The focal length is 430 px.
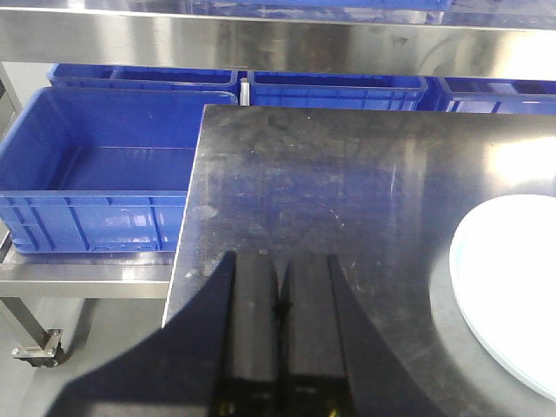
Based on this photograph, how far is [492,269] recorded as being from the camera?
0.352 metres

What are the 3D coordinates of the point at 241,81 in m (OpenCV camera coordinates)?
(-0.059, -0.238, 0.967)

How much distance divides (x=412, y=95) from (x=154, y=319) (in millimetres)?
910

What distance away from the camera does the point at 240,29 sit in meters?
0.428

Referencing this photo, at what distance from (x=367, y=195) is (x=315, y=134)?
0.099 metres

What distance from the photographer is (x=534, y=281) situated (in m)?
0.348

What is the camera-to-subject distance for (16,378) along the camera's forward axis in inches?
44.09

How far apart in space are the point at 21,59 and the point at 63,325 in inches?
38.85

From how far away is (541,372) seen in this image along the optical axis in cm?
29.6

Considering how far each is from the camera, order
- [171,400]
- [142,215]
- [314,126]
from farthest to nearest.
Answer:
[142,215] → [314,126] → [171,400]

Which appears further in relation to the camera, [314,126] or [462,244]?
[314,126]

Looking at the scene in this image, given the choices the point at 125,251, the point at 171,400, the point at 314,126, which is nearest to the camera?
the point at 171,400

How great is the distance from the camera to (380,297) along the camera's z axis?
32.6 cm

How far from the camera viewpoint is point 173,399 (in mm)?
61

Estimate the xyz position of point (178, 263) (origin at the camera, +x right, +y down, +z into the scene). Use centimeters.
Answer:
(-7.1, 6.1, 34.5)

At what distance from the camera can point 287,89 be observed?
841 mm

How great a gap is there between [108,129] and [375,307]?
32.37 inches

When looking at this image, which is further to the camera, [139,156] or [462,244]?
[139,156]

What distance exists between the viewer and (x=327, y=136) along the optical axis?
0.461 metres

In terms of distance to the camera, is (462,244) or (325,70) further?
(325,70)

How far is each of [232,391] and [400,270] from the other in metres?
0.292

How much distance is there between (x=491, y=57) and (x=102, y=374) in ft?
1.614

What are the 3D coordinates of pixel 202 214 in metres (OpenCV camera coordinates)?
(-0.057, 0.024, 0.379)
